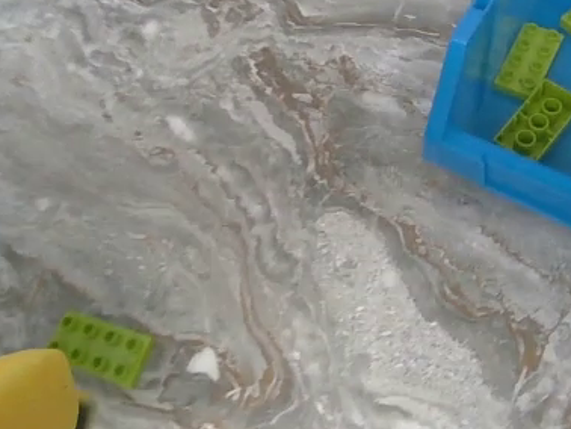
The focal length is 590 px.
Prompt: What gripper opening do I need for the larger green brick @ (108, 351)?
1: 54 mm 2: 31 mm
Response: 2: 31 mm

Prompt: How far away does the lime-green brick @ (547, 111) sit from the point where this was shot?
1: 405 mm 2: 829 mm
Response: 1: 405 mm

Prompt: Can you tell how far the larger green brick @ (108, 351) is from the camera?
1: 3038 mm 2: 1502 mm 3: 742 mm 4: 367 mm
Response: 4: 367 mm

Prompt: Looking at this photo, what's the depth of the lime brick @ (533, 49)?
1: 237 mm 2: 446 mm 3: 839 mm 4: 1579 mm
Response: 2: 446 mm

